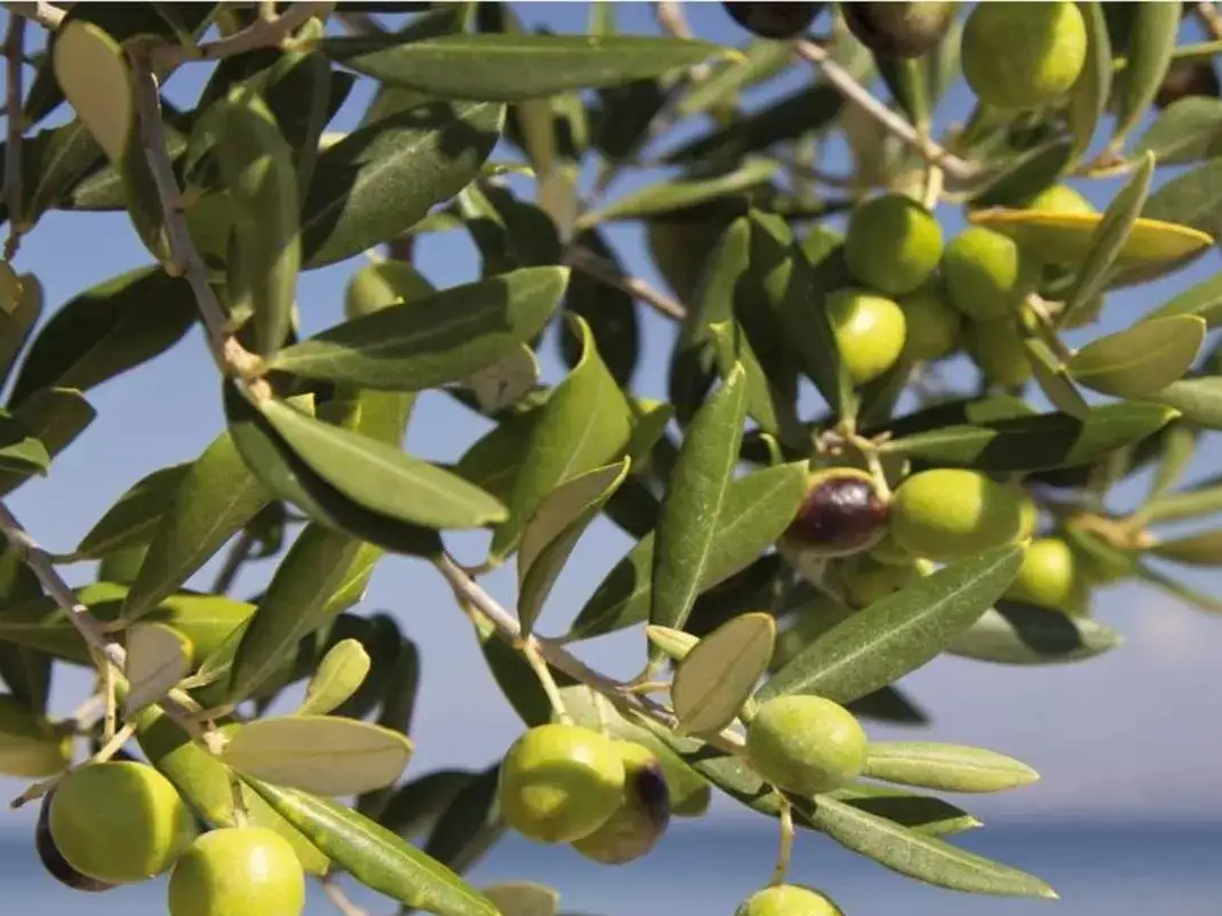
Query: What's the distance from my viewpoint to the olive leaf at 516,65?
1. 175.9 centimetres 2. 362.9 centimetres 3. 41.3 centimetres 4. 85.2 centimetres
Result: 3.
Query: Please tell me whether the point at 1032,20 or the unripe green olive at 119,821 is farther from the camera.
1. the unripe green olive at 119,821 2. the point at 1032,20
Result: 2.
Query: depth check: the cluster of olives at 167,841 vs the point at 1021,57, which is farther
1. the point at 1021,57 2. the cluster of olives at 167,841
Result: 1.
Query: Let me know the depth of the point at 243,807.
1. 24.7 centimetres 2. 45.0 centimetres
Result: 2.
Query: Tell me the distance from the camera to the point at 208,910.
1. 89.7 centimetres 2. 184.2 centimetres 3. 43.7 centimetres
Result: 3.
Query: Not the pixel distance, the real one: how far is the cluster of olives at 167,841 from the point at 1032,20?
1. 21.9 centimetres 2. 58.1 centimetres 3. 94.4 centimetres 4. 35.7 centimetres
Result: 1.
Query: Based on this photo, what's the distance between the point at 208,910 and the olive leaf at 516,65?
1. 9.5 centimetres 2. 14.0 centimetres
Result: 2.
